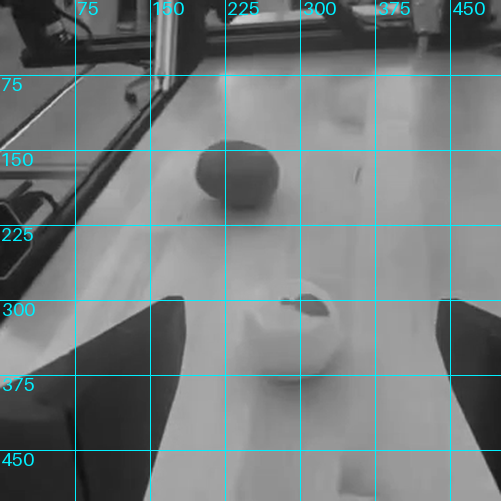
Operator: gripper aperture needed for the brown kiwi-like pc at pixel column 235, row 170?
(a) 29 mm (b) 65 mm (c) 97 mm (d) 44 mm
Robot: (b) 65 mm
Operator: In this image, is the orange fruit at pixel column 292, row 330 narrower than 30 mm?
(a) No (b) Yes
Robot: (a) No
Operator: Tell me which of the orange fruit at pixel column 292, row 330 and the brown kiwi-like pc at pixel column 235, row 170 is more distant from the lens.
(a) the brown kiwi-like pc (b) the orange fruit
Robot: (a) the brown kiwi-like pc
